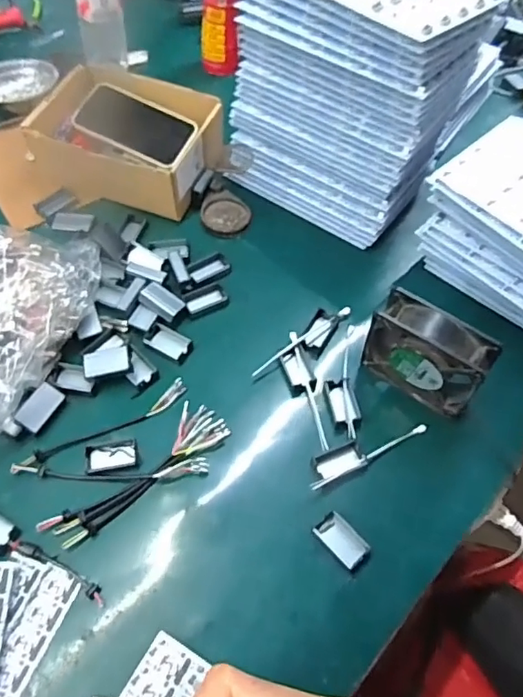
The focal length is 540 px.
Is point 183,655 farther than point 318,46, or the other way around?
point 318,46

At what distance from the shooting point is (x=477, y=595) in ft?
2.201

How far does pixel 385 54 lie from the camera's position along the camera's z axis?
55.6cm

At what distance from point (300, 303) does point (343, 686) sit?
0.408 metres

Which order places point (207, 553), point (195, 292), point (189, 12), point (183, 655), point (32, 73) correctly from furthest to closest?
1. point (189, 12)
2. point (32, 73)
3. point (195, 292)
4. point (207, 553)
5. point (183, 655)

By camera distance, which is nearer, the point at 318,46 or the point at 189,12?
the point at 318,46

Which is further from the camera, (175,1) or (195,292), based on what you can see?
(175,1)

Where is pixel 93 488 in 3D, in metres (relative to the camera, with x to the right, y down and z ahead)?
(-0.168, 0.139, 0.542)

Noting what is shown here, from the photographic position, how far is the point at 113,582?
49.7cm

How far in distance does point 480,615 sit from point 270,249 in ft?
1.730

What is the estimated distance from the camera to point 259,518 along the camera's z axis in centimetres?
52.8

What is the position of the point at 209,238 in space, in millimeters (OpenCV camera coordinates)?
(-70, -148, 731)

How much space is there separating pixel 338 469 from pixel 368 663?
0.172 m

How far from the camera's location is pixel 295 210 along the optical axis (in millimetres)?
761

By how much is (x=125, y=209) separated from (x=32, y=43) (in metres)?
0.503

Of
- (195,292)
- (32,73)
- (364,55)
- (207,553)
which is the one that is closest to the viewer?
(207,553)

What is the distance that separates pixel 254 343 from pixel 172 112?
363mm

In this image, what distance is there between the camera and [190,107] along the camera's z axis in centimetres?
75.1

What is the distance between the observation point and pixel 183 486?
54.7cm

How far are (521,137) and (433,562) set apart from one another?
0.510 m

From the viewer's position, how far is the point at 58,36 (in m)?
1.013

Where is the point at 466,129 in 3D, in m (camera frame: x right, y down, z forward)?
(0.357, -0.382, 0.947)

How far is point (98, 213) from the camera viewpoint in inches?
28.90
